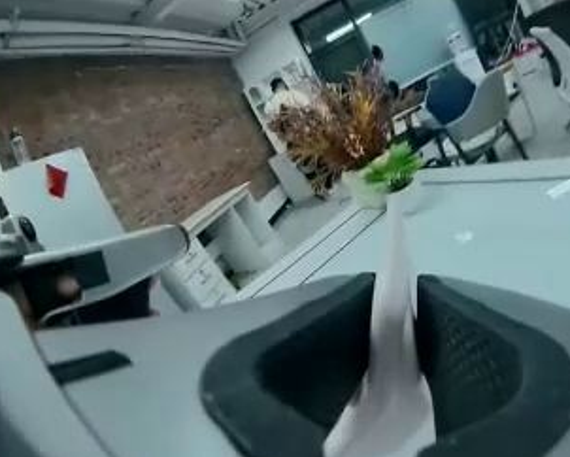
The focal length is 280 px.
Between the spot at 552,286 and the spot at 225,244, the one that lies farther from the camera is the spot at 225,244.
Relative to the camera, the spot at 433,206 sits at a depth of 38 centimetres.
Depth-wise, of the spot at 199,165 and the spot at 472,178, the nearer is the spot at 472,178.
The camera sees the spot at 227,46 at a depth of 368 centimetres.
